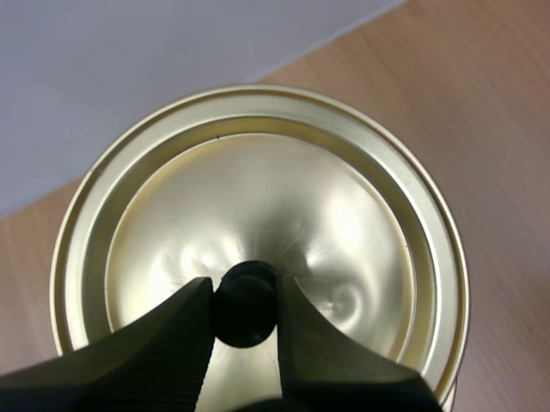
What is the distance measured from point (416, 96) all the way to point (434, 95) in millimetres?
14

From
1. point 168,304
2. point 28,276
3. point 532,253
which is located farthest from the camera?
point 28,276

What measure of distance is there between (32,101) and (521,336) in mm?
447

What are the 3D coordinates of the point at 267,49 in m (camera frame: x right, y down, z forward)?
(-0.011, -0.130, 0.277)

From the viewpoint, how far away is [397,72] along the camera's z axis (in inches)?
10.66

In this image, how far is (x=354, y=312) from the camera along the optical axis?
0.488 feet

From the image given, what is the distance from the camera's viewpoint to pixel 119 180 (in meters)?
0.149

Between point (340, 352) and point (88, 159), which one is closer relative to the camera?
point (340, 352)

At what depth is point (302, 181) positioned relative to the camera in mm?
154

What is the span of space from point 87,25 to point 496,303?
42.4 cm

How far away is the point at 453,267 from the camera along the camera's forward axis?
0.138m

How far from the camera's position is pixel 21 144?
0.300 m

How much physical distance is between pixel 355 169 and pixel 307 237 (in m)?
0.038

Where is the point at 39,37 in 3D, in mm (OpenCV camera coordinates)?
(-236, -164, 323)

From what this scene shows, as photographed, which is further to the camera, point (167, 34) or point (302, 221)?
point (167, 34)

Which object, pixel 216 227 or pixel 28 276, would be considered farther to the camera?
pixel 28 276

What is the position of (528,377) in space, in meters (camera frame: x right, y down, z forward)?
(0.166, 0.115, 0.222)

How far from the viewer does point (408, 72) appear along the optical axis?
0.270 metres

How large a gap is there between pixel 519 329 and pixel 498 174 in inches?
4.33

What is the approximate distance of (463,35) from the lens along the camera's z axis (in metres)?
0.269

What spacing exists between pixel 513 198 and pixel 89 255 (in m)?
0.274

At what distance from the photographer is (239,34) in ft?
0.939

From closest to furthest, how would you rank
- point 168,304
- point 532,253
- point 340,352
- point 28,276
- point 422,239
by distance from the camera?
point 340,352, point 168,304, point 422,239, point 532,253, point 28,276
